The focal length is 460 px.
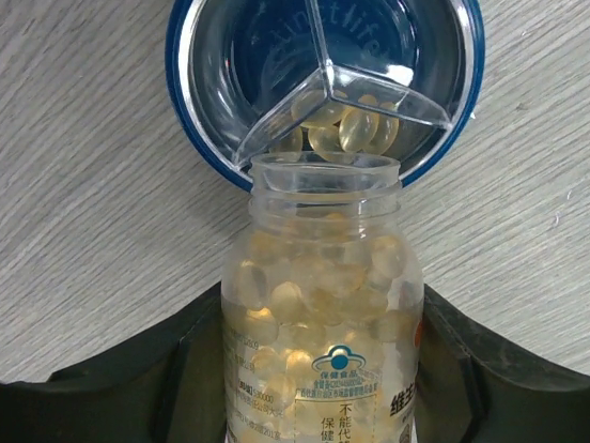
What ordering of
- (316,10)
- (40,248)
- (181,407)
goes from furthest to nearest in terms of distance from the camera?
(40,248) > (316,10) > (181,407)

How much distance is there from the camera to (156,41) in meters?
0.120

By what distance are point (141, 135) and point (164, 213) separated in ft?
0.091

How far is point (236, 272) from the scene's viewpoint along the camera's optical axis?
0.105 metres

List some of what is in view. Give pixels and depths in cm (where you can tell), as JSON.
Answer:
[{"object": "pills", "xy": [345, 133], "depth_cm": 11.4}, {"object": "dish", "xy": [175, 79], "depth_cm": 10.9}, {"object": "table", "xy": [35, 133], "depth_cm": 13.6}, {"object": "clear bottle", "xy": [324, 293]}]

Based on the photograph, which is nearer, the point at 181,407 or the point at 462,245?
the point at 181,407

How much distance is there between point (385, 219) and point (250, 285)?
0.033 meters

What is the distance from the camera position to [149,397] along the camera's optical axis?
0.232ft

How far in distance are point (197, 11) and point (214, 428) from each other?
9.6 centimetres

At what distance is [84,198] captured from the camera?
14.9 cm

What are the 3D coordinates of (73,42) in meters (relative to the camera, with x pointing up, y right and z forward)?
(0.045, -0.056, 0.121)

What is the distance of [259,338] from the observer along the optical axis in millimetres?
100

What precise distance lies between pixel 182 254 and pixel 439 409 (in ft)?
0.334

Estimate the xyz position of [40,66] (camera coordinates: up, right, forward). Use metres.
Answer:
(0.040, -0.066, 0.125)

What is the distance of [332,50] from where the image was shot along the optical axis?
4.39 inches

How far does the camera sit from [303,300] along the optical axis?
9.6cm

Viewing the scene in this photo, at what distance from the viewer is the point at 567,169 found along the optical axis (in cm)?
14.4

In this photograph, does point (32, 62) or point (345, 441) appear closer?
point (345, 441)
